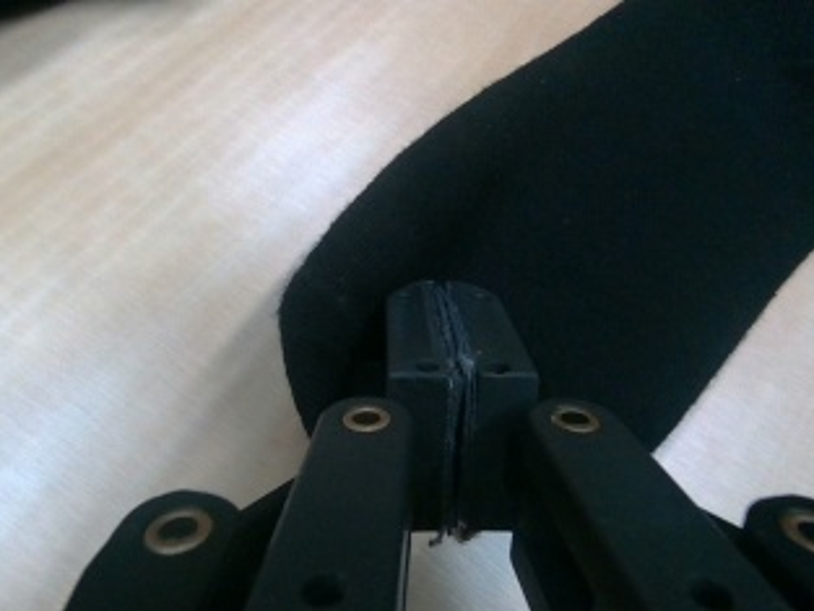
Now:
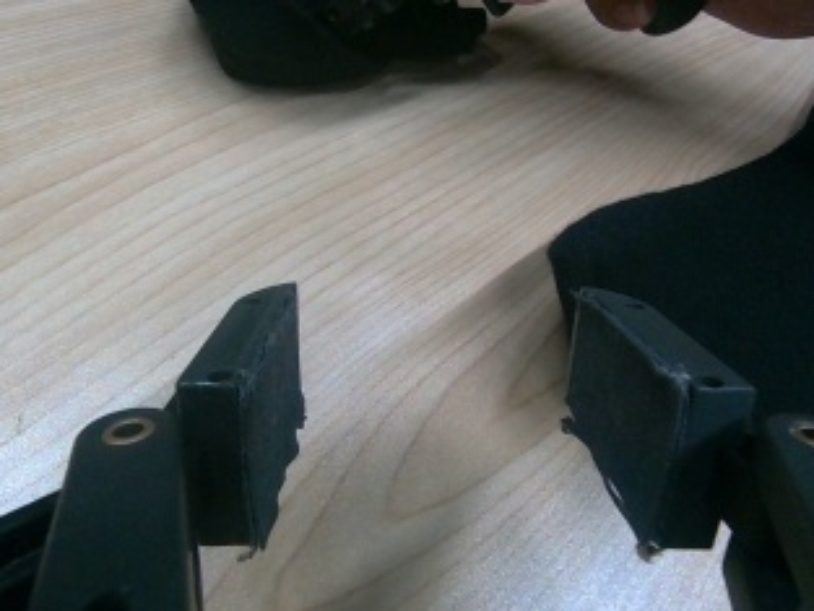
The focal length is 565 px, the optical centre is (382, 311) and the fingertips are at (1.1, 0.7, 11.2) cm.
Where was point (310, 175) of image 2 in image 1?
[4, 158]
